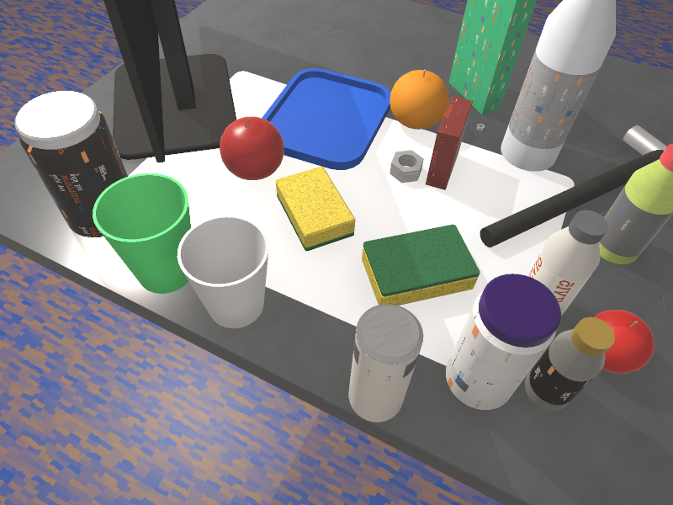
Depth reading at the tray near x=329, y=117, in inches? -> Estimated at 30.3 inches.
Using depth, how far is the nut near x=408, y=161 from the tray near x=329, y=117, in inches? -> Looks like 5.7 inches.
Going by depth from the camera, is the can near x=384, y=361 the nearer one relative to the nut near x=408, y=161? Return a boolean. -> true
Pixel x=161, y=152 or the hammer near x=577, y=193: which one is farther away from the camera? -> The hammer near x=577, y=193, by depth.
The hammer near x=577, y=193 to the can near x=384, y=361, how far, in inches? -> The distance is about 15.9 inches.
